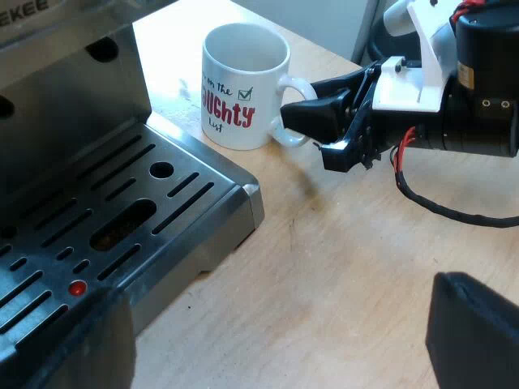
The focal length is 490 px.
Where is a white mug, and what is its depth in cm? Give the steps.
Pixel: (246, 80)
Edges: (258, 146), (260, 26)
Span in pixels = sqrt((260 - 258)^2 + (146 - 26)^2) = 120 px
Actual span: about 11.5 cm
Depth = focal length * actual span / span in pixels = 490 * 11.5 / 120 = 47.0 cm
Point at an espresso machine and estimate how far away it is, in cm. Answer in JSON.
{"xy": [119, 207], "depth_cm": 36.1}
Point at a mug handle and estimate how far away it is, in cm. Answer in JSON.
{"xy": [302, 85], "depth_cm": 44.3}
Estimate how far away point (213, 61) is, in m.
0.430
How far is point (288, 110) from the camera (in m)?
0.422
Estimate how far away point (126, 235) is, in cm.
35.5
